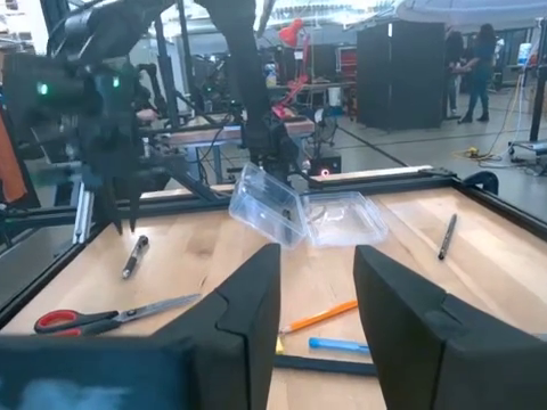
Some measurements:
point column 59, row 181/point column 450, row 134 farther from lens - point column 450, row 134
point column 451, row 121/point column 279, row 182 closer to camera - point column 279, row 182
closer to camera (point column 480, row 84 vs point column 47, row 96) - point column 47, row 96
point column 317, row 287 distance from lens - 45.6 centimeters
true distance point column 59, row 181 to point column 279, row 182 - 37.8 centimeters
point column 451, row 121 distance from point column 317, row 287 - 535.1 centimeters
